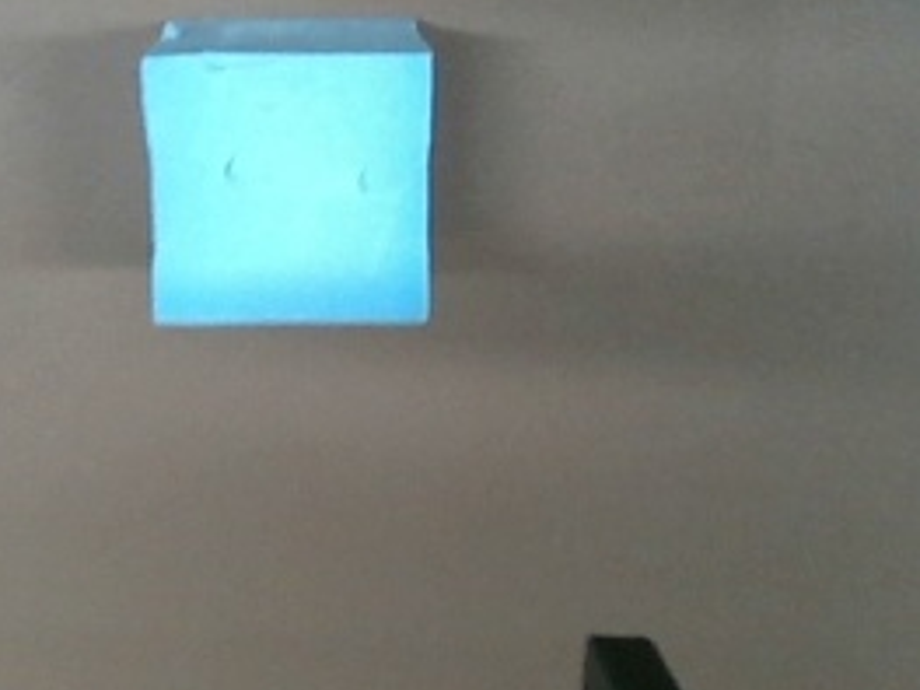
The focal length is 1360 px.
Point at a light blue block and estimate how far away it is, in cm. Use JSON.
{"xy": [285, 131], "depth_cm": 28.6}
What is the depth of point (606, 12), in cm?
33.5
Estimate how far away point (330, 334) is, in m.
0.36
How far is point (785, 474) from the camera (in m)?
0.36
